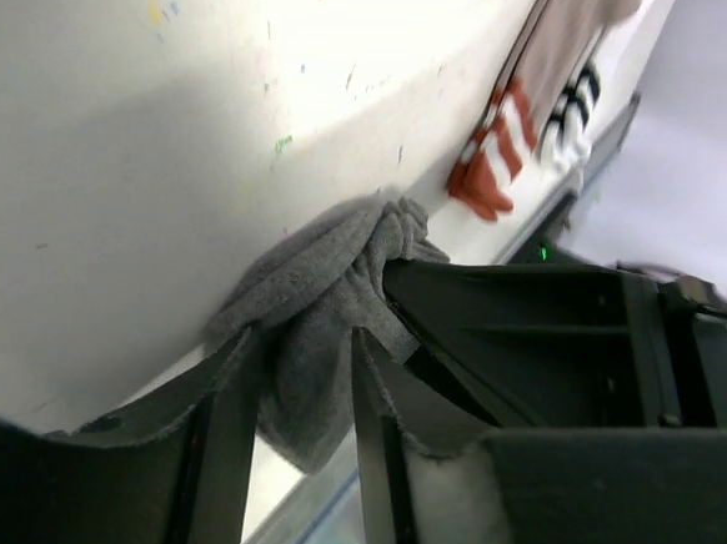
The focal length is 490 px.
Centering the tool tip on the dark grey sock calls for a sideways translation of 0.1 in right.
Measured along the approach axis, the fingertips are short of the dark grey sock by 0.6 in.
